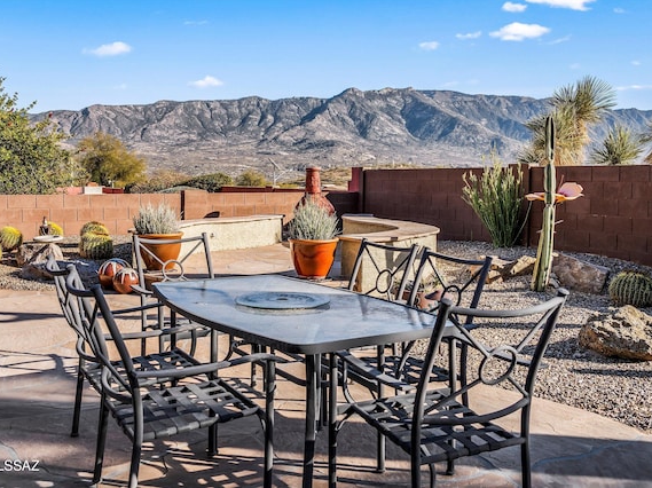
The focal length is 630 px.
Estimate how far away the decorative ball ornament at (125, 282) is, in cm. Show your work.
Edge pixels: (125, 267), (125, 294)
Real size ≈ 29.3 cm
Size in the image = 294 - 267 = 27 px
Distance from the camera = focal length × real size / size in the image = 630 × 29.3 / 27 = 683.7 cm
